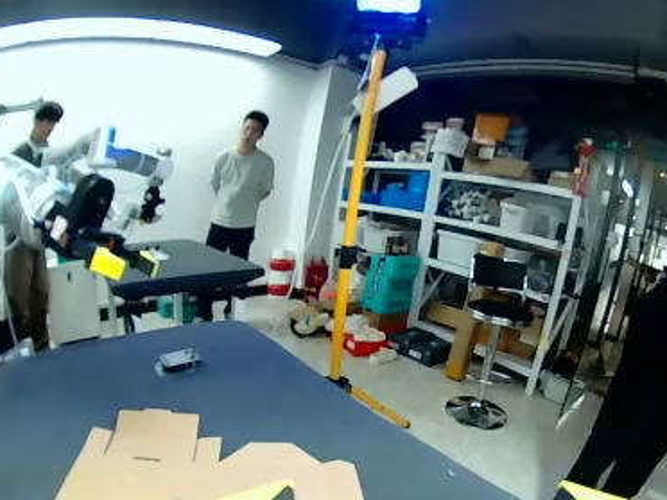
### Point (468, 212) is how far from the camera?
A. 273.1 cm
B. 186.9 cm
A

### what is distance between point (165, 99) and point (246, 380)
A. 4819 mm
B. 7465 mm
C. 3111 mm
C

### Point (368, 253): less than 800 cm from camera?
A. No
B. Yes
B

